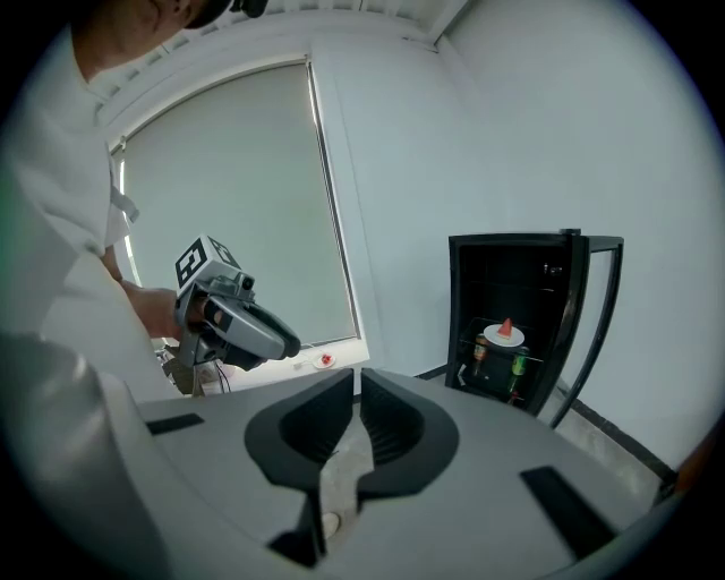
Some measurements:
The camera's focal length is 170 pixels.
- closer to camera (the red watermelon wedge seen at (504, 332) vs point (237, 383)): The red watermelon wedge seen at (504, 332).
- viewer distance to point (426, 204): 0.874 m.
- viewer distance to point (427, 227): 0.903 m.
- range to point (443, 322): 1.077 m.
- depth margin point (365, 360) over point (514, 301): 0.435 m.
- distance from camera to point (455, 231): 0.946 m.
